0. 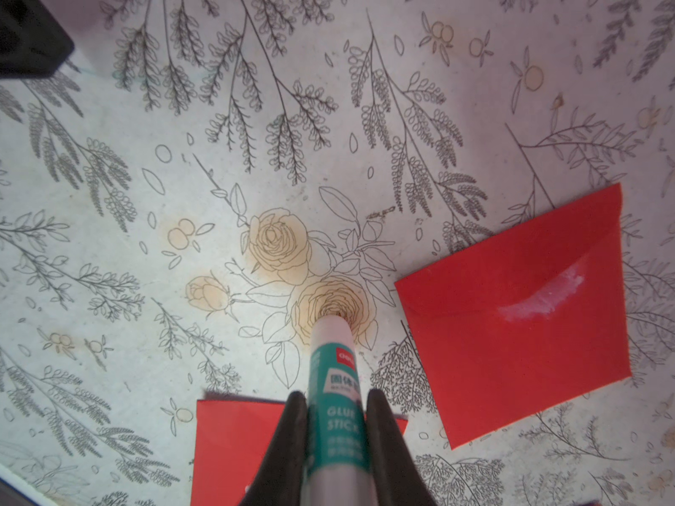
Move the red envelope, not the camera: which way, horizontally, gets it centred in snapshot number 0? Left
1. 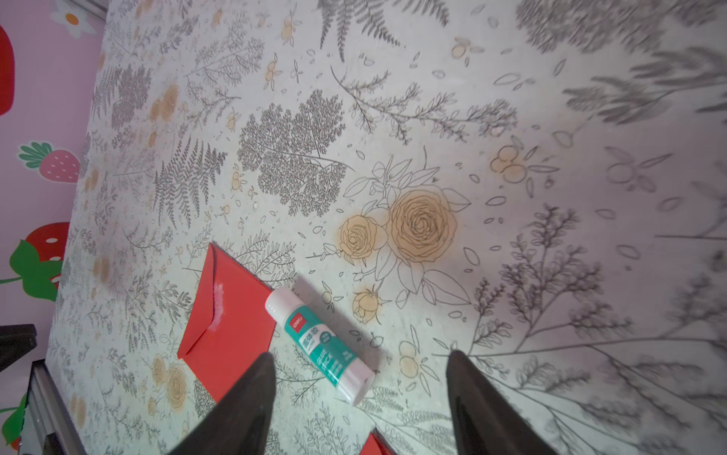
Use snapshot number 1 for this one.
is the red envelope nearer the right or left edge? Left
